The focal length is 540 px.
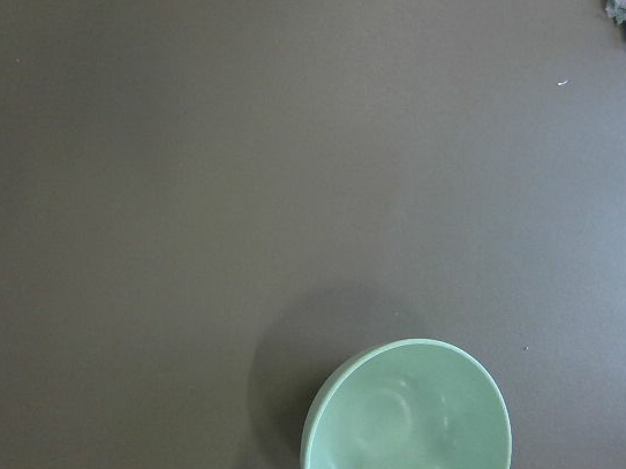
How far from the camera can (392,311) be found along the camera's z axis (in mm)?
368

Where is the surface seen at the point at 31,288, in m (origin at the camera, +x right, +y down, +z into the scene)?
(-0.155, 0.030, 0.300)

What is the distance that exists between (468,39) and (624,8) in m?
0.159

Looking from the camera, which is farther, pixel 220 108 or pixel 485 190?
pixel 485 190

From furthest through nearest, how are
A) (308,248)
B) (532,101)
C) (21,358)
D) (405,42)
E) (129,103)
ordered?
(532,101) → (405,42) → (308,248) → (129,103) → (21,358)

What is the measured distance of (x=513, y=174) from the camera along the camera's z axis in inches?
15.93

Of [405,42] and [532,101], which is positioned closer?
[405,42]

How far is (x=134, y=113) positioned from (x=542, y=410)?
1.175ft

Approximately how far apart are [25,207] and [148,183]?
6.6 cm

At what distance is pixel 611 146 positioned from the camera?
0.437 m

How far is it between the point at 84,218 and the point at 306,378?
0.545 ft

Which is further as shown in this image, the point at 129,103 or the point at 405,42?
the point at 405,42

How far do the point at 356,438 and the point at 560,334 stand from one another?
0.184 meters

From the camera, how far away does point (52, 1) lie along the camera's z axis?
0.309 m

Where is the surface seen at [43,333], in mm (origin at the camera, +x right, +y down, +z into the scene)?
(-149, 55, 300)

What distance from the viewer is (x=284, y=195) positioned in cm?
34.7

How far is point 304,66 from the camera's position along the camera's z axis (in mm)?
355

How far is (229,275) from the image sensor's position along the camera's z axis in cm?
33.4

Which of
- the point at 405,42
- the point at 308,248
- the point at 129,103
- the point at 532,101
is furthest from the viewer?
the point at 532,101

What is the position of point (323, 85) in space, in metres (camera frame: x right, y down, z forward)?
(0.007, -0.099, 0.359)

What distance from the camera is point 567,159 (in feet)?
1.383

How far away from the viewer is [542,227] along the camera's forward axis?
1.347ft

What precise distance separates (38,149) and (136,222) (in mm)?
66
